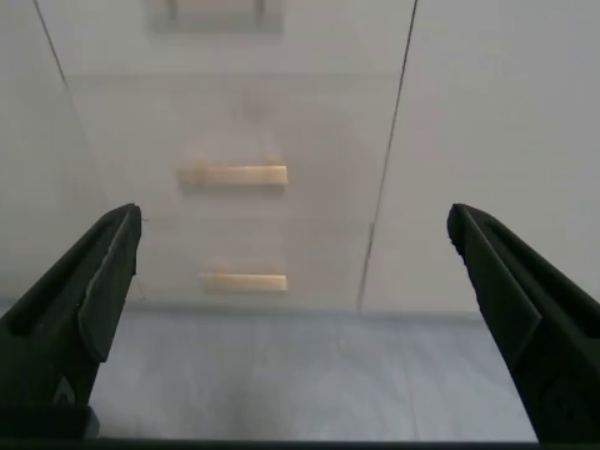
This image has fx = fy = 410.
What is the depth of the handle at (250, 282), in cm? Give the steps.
Actual size ≈ 13.9 cm
Edge pixels: (201, 282), (286, 282)
Size in the image = 286 - 201 = 85 px
Distance from the camera = focal length * actual size / size in the image = 410 * 13.9 / 85 = 67.0 cm
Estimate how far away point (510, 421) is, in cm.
64.6
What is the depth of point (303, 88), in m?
0.44
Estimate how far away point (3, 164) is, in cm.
54.7
